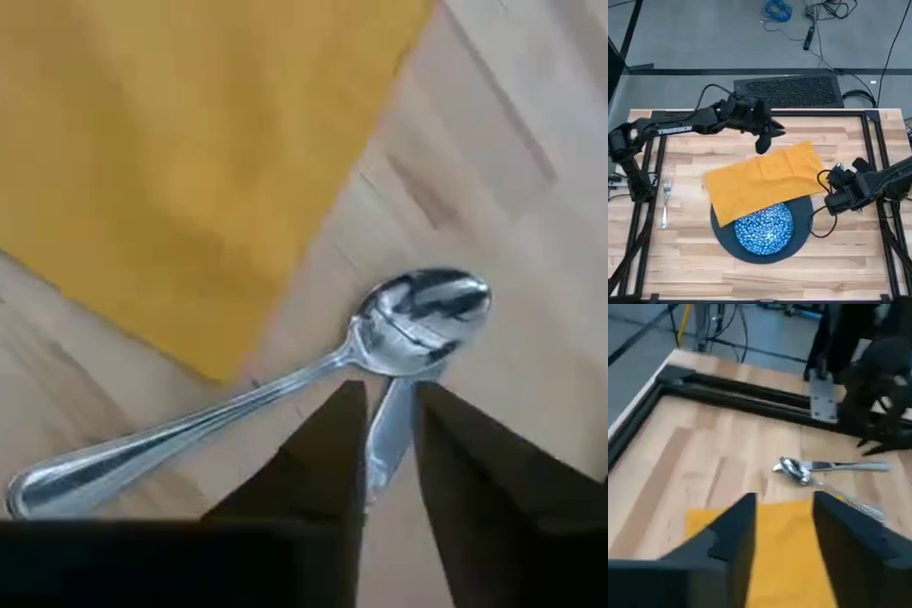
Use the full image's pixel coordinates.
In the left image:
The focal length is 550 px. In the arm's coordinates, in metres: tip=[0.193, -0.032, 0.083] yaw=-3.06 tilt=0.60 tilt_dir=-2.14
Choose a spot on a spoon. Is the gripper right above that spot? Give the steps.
Spoon: at (421, 321)
Where the gripper would land: (263, 380)
Gap right in the image ~ 0.060 m
Gap up in the image ~ 0.023 m
Image right, in the arm's axes = (cos(yaw), sin(yaw)) = (cos(-3.06), sin(-3.06)) = (-0.997, -0.082)
Image up, in the arm's axes = (-sin(yaw), cos(yaw)) = (0.082, -0.997)
Move = gap right * image right + gap up * image up = 0.060 * (-0.997, -0.082) + 0.023 * (0.082, -0.997) = (-0.058, -0.028) m
Target = tip + move = (0.193, -0.032) + (-0.058, -0.028) = (0.135, -0.060) m
Distance to move = sqrt((-0.058)**2 + (-0.028)**2) = 0.064 m
Lined up (within 0.02 m)? 0.064 >= 0.02, so no
